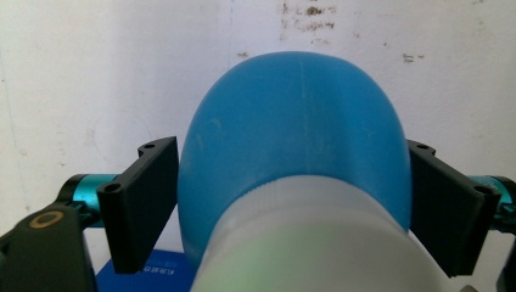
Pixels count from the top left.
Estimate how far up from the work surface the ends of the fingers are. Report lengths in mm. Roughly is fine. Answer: 106
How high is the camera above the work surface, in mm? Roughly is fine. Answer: 214
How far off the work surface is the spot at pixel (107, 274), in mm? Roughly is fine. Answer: 37
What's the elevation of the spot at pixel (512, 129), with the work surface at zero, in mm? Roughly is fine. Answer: 0
